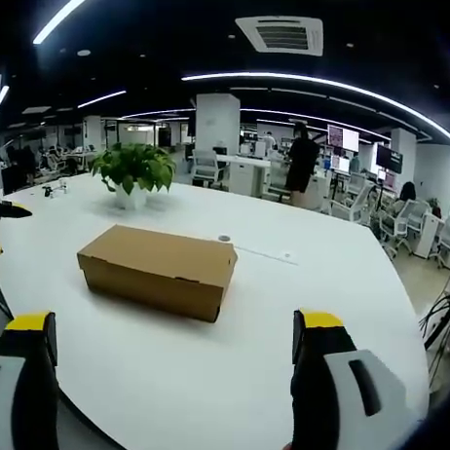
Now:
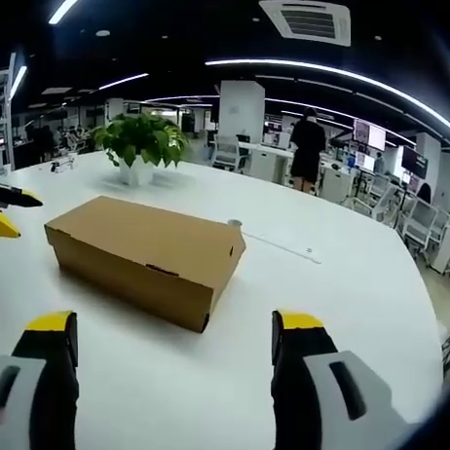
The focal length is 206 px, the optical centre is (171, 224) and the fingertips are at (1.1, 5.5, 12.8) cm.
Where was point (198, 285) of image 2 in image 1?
[213, 286]
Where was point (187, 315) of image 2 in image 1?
[202, 310]
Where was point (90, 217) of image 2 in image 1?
[113, 245]
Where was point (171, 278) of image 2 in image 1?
[193, 284]
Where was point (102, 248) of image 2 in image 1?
[136, 268]
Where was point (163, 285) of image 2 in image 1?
[183, 291]
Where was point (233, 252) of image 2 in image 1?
[230, 262]
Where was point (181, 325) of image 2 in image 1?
[198, 318]
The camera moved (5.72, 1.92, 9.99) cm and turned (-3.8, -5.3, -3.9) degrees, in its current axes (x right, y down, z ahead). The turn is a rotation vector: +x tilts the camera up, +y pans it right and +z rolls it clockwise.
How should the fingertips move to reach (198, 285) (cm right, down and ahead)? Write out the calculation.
Match in image 1: (213, 286)
Lens distortion: small
Corrected for the turn = (213, 286) rotated by (3.8, 5.3, 3.9) degrees = (228, 276)
Shift in x = 228 - 198 = 30 px
Pixels from centre = 228 - 171 = 57 px
Depth = (focal length * move right - pixels from centre * move ahead) / shift = (206 * 5.72 - 57 * 9.99) / 30 = (1178.32 - 569.43) / 30 = 608.89 / 30 = 20.3 cm
Right of the camera ≈ 2.8 cm
Down from the camera ≈ 6.3 cm
Offset = (right, down, depth) - fingertips = (2.8, 6.3, 20.3) - (1.1, 5.5, 12.8) = (1.7, 0.8, 7.5) cm
Between the fingers? no
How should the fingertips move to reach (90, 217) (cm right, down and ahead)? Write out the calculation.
Match in image 1: (113, 245)
Lens distortion: too large to triangulate
Estimated depth ≈ 33.3 cm
Right of the camera ≈ -14.0 cm
Down from the camera ≈ -1.1 cm
Offset = (right, down, depth) - fingertips = (-14.0, -1.1, 33.3) - (1.1, 5.5, 12.8) = (-15.1, -6.6, 20.5) cm
Between the fingers? no
